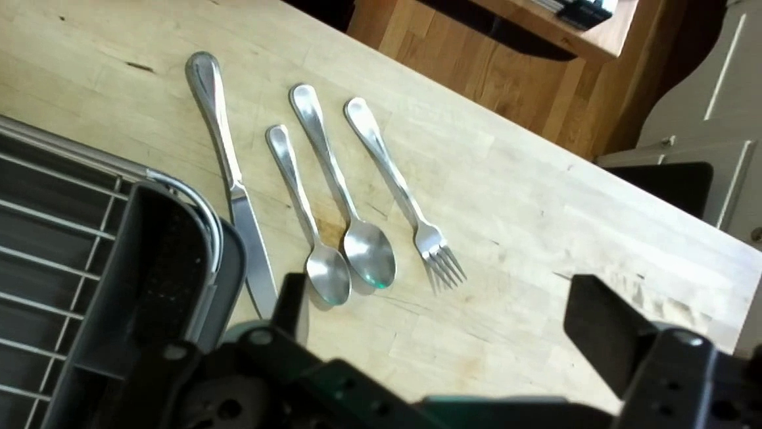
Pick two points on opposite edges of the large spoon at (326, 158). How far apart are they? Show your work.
Real size: about 19.3 cm
Edge pixels: (294, 86), (384, 286)
Size in the image = sqrt((384 - 294)^2 + (286 - 86)^2) = 219 px
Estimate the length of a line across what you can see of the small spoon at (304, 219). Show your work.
Real size: about 16.5 cm
Edge pixels: (266, 133), (342, 303)
Size in the image = sqrt((342 - 266)^2 + (303 - 133)^2) = 186 px
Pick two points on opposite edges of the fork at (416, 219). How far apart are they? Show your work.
Real size: about 20.0 cm
Edge pixels: (349, 100), (454, 285)
Size in the image = sqrt((454 - 349)^2 + (285 - 100)^2) = 213 px
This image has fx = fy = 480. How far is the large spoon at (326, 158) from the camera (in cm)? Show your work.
Distance = focal length * real size / size in the image = 480 * 19.3 / 219 = 42.3 cm
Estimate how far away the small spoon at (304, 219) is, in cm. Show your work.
Distance = focal length * real size / size in the image = 480 * 16.5 / 186 = 42.6 cm
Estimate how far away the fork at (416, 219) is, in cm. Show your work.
Distance = focal length * real size / size in the image = 480 * 20.0 / 213 = 45.1 cm
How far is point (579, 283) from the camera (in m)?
0.151
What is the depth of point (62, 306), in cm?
34.9
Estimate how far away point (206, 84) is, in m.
0.403
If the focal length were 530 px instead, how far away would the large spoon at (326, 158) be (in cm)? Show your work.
Distance = focal length * real size / size in the image = 530 * 19.3 / 219 = 46.7 cm
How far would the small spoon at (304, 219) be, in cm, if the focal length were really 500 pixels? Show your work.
Distance = focal length * real size / size in the image = 500 * 16.5 / 186 = 44.4 cm
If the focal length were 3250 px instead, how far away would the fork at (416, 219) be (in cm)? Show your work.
Distance = focal length * real size / size in the image = 3250 * 20.0 / 213 = 305.2 cm
